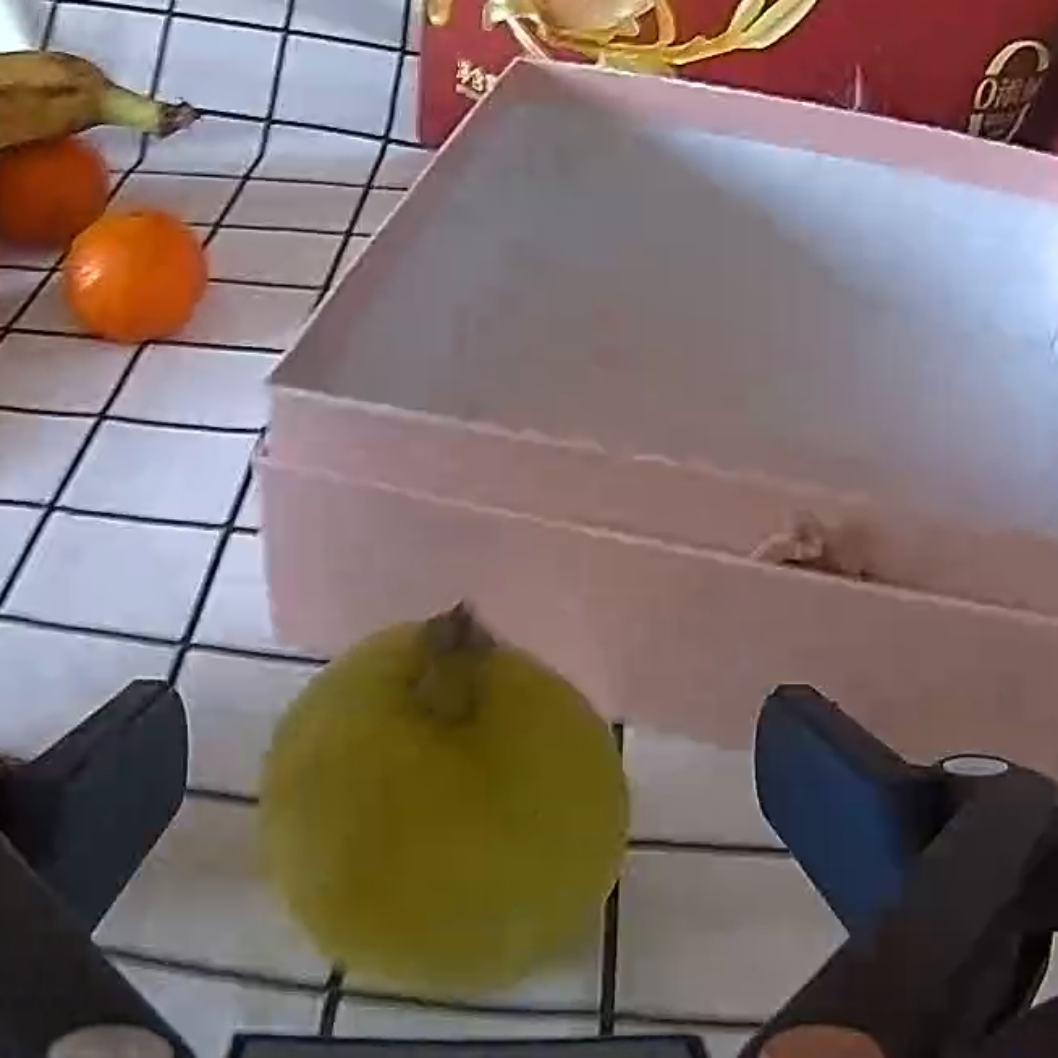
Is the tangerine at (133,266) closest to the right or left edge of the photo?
Left.
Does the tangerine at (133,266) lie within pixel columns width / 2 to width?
No.
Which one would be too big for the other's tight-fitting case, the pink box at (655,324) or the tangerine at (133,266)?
The pink box.
